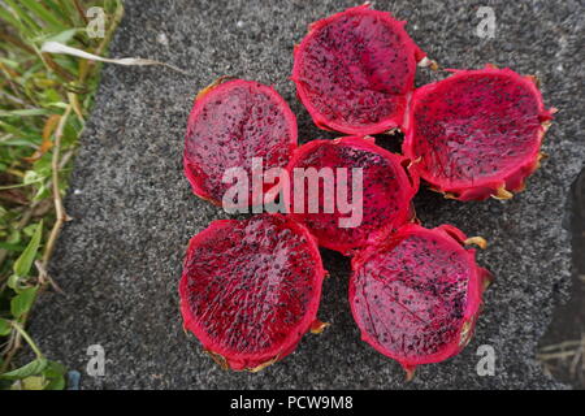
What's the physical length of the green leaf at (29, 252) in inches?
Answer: My estimate is 1.4 in.
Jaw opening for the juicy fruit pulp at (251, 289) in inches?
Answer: Approximately 3.1 in.
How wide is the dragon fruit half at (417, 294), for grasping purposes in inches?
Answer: Somewhere near 3.2 in.
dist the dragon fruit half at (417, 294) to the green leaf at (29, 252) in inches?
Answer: About 9.0 in, straight-line.
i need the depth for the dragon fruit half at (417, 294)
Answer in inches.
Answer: 16.3 in from the camera.
